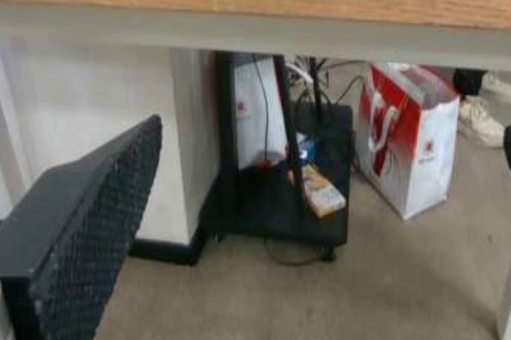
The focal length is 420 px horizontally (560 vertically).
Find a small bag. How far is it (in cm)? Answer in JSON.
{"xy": [407, 110], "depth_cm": 129.8}
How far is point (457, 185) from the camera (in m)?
1.48
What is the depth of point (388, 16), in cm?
20.0
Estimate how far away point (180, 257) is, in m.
1.20
